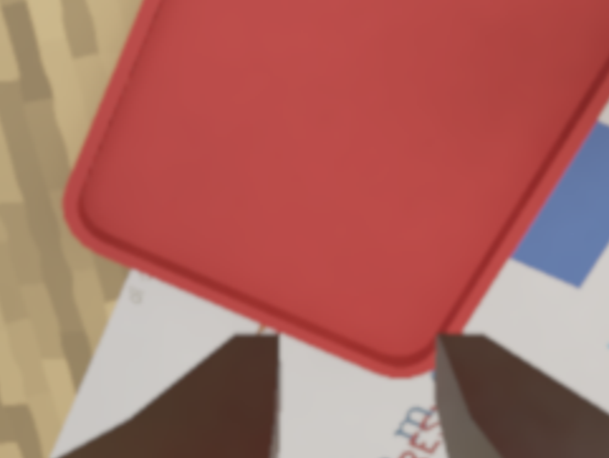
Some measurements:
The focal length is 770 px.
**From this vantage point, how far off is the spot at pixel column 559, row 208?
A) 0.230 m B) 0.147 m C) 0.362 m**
C) 0.362 m

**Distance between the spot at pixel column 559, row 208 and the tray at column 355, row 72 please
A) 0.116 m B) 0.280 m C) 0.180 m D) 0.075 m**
A) 0.116 m

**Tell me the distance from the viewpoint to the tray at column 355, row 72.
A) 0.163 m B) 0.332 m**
B) 0.332 m

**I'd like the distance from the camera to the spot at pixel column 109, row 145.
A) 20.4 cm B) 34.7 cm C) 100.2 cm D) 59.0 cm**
B) 34.7 cm

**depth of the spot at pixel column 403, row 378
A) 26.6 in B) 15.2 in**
B) 15.2 in

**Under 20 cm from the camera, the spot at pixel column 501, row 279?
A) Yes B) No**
B) No

